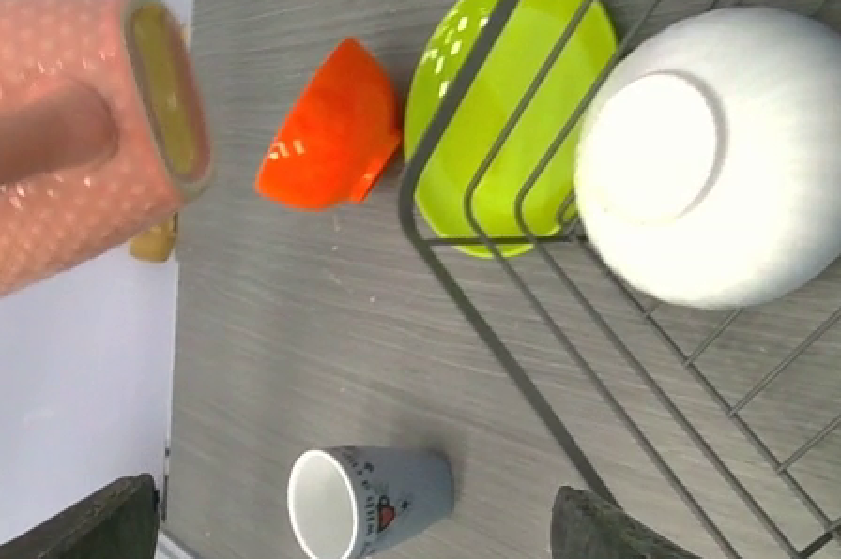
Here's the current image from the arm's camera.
Prompt: Pick the small orange bowl @ column 335, row 145 as your reference: is the white bowl @ column 738, row 122 to the left or to the right in the frame?
Response: right

Prompt: If the gripper picked up the white bowl @ column 738, row 122, would it bring it closer to the camera or farther from the camera to place it at the small orange bowl @ column 335, row 145?
Response: farther

